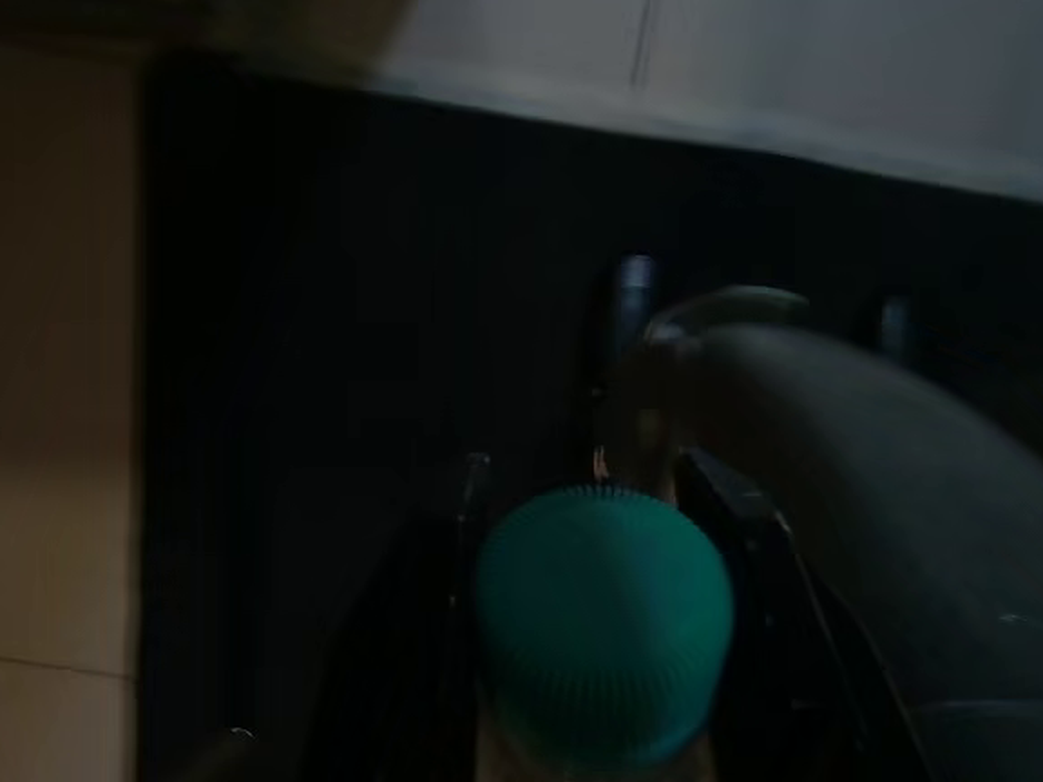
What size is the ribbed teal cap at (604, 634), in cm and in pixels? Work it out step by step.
True size ≈ 2.9 cm
Edges: (604, 487), (604, 770)
Size in pixels = 770 - 487 = 283 px
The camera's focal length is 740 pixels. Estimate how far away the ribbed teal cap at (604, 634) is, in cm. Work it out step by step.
Depth = focal length · true size / size in pixels = 740 · 2.9 / 283 = 7.6 cm
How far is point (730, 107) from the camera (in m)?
0.591
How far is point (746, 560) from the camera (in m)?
0.079
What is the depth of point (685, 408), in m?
0.235
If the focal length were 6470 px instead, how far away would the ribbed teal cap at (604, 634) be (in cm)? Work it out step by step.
Depth = focal length · true size / size in pixels = 6470 · 2.9 / 283 = 66.3 cm
